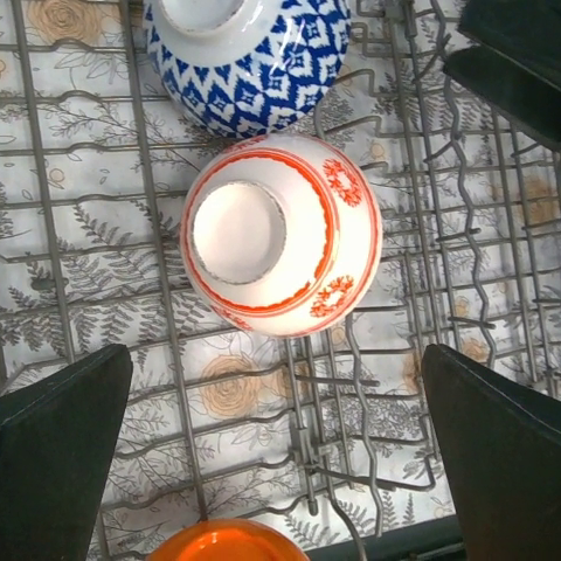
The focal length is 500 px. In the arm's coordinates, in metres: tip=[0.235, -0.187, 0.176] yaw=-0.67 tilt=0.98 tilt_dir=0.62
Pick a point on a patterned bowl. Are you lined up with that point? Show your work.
Patterned bowl: pixel (244, 53)
Where the gripper would land if lowered vertically: (178, 330)
Error right in the image ≈ 0.014 m
Error up in the image ≈ 0.134 m
Image right, in the arm's axes = (cos(yaw), sin(yaw)) = (cos(-0.67), sin(-0.67)) = (0.784, -0.621)
Image up, in the arm's axes = (-sin(yaw), cos(yaw)) = (0.621, 0.784)
Move = error right * image right + error up * image up = 0.014 * (0.784, -0.621) + 0.134 * (0.621, 0.784) = (0.094, 0.096) m
Target = tip + move = (0.235, -0.187) + (0.094, 0.096) = (0.329, -0.091) m
Length of the move = sqrt(0.094^2 + 0.096^2) = 0.134 m
Lined up (within 0.02 m)? 0.134 >= 0.02, so no
